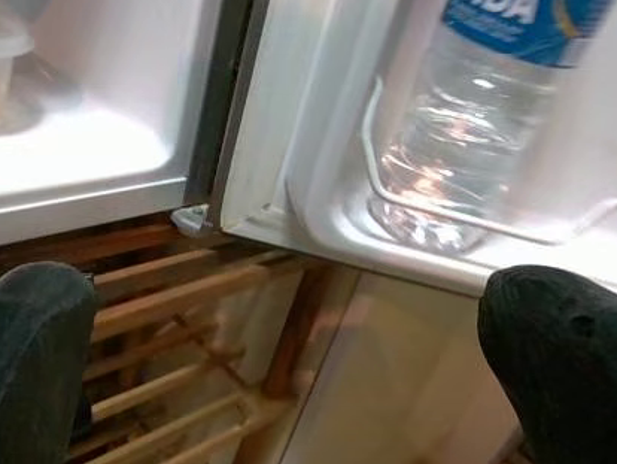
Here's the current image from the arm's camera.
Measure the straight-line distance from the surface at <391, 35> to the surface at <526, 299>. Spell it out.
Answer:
nineteen centimetres
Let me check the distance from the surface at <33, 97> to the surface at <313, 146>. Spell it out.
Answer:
twenty-two centimetres
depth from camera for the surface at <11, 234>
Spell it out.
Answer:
thirty-one centimetres
